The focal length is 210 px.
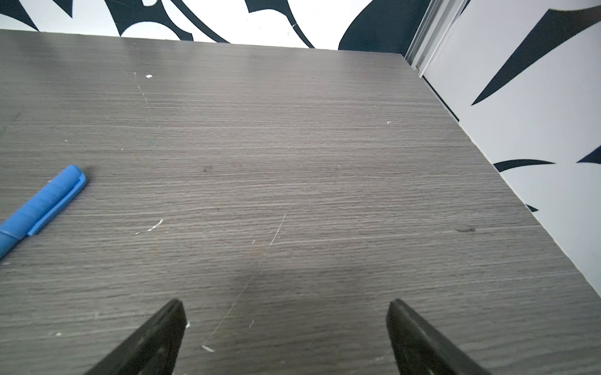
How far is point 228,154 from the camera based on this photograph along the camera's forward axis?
210mm

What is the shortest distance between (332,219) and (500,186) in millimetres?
191

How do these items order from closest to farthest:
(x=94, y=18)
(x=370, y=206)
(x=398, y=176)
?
(x=370, y=206), (x=398, y=176), (x=94, y=18)

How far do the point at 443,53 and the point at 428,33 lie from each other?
0.043 meters

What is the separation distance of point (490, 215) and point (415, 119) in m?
0.136

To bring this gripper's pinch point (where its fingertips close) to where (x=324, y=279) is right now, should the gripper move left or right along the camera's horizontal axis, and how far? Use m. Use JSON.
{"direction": "right", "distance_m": 0.027}

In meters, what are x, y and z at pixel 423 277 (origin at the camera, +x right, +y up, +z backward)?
(0.102, -0.062, -0.157)

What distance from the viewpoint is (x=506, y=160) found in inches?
11.23

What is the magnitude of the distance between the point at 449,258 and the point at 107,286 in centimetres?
24.7

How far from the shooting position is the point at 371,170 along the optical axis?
216mm

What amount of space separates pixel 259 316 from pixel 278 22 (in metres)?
0.419

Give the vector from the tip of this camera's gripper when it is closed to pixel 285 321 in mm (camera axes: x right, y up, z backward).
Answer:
(0, -27, -38)

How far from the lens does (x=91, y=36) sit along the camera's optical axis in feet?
1.075

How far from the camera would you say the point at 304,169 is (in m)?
0.208

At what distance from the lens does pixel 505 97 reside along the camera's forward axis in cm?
28.3

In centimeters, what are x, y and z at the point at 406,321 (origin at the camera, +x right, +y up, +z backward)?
(4.6, -4.7, -8.0)

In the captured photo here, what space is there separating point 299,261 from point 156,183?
13.7cm

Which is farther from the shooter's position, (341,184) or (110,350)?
(341,184)

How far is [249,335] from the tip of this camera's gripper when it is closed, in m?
0.051

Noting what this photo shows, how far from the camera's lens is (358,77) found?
32.5 centimetres

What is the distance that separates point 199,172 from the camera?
0.194 m

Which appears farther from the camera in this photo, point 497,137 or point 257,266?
point 497,137

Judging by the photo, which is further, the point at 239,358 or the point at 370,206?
the point at 370,206

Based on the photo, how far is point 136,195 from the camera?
0.175 metres

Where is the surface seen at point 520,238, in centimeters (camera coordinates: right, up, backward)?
(20.5, -4.0, -18.5)

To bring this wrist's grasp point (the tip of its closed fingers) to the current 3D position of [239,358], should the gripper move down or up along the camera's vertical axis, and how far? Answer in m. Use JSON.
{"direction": "down", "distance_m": 0.040}

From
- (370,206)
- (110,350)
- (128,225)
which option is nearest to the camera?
(110,350)
